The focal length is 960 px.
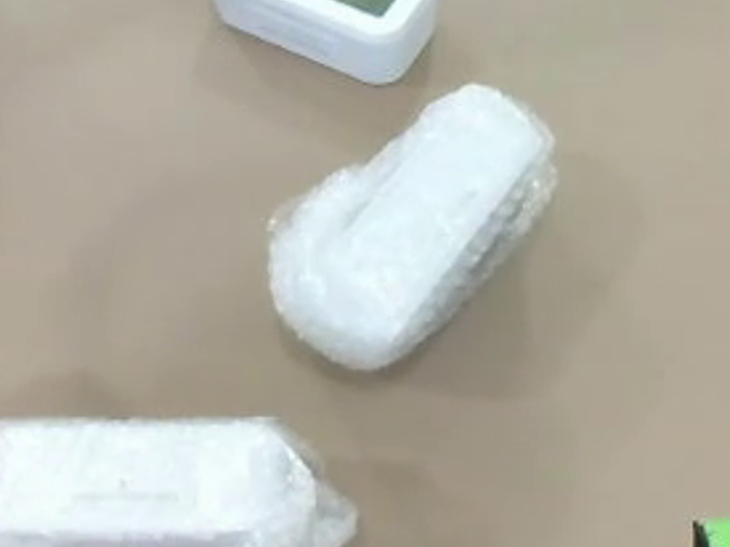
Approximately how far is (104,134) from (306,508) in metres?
0.288

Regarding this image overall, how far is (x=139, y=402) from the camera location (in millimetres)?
493

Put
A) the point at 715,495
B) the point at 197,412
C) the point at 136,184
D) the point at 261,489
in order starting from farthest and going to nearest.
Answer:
the point at 136,184
the point at 197,412
the point at 715,495
the point at 261,489

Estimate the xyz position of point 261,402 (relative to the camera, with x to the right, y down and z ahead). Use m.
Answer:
(-0.053, 0.066, 0.490)

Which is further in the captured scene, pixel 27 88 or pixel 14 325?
pixel 27 88

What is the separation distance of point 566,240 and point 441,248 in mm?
114

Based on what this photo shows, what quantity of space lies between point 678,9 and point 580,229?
0.594 feet

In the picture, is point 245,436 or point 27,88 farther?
point 27,88

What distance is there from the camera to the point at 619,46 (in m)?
0.575

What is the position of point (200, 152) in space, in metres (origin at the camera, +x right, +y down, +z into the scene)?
(-0.096, -0.071, 0.556)

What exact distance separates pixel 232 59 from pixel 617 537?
14.12 inches

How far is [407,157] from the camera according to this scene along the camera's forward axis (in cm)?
44.9

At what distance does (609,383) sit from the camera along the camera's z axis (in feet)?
1.588

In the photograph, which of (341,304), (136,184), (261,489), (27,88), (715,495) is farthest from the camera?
(27,88)

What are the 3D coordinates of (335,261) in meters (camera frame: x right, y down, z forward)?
(-0.013, -0.005, 0.428)

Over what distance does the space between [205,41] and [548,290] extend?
265 mm

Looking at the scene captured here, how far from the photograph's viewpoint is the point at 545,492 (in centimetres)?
46.2

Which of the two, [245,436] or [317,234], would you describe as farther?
[317,234]

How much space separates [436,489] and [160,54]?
319mm

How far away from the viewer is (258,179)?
0.547 m

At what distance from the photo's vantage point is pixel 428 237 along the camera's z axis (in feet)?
1.430

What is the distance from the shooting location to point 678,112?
1.810 feet

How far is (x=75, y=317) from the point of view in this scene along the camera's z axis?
0.516 m
